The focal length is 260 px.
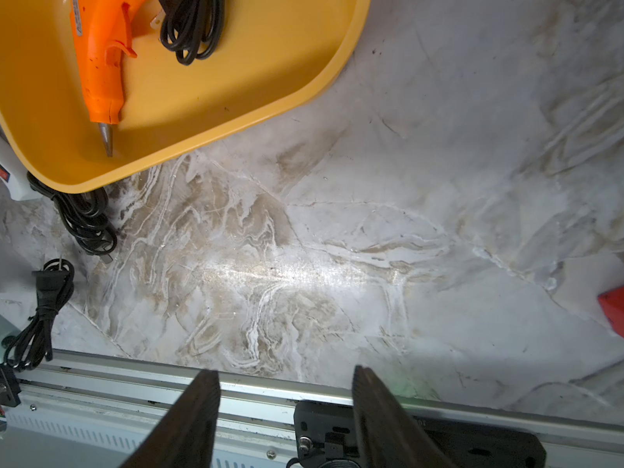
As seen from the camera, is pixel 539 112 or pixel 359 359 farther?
pixel 359 359

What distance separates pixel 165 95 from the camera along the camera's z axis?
0.20 meters

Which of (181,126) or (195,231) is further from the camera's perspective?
(195,231)

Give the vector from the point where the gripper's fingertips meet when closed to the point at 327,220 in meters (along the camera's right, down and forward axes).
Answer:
(0.019, -0.060, 0.112)

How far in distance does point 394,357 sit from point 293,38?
23.9 centimetres

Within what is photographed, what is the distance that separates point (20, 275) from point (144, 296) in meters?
0.17

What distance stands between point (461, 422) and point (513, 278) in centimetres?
12.3

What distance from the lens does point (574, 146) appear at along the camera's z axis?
0.17m

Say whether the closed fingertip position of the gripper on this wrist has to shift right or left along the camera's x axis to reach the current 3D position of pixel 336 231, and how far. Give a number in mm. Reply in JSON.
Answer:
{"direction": "right", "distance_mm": 27}

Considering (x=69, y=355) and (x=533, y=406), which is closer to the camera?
(x=533, y=406)

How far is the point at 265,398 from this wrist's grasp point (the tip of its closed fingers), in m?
0.20

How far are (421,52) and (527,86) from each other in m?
0.06

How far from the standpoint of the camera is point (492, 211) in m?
0.19

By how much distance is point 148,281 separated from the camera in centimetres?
25.0

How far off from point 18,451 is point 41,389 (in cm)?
16.1

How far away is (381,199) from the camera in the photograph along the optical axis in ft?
0.65

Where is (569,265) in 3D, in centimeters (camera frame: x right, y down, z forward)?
(16.8, 1.9, 19.1)

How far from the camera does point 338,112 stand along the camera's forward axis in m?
0.19

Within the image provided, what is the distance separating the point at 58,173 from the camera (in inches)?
6.61

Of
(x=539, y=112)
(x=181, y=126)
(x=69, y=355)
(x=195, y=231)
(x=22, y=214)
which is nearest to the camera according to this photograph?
(x=539, y=112)

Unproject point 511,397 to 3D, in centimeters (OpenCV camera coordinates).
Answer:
(15.4, 11.9, 22.1)

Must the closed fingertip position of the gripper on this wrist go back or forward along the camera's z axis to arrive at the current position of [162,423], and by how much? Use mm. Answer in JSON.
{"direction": "back", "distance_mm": 31}

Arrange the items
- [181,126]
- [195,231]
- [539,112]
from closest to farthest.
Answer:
[539,112]
[181,126]
[195,231]

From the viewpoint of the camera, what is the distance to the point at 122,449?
1.067ft

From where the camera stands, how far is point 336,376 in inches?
9.55

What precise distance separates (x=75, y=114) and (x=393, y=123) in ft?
0.81

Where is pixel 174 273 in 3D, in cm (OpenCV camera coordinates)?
(-13.4, 3.6, 24.3)
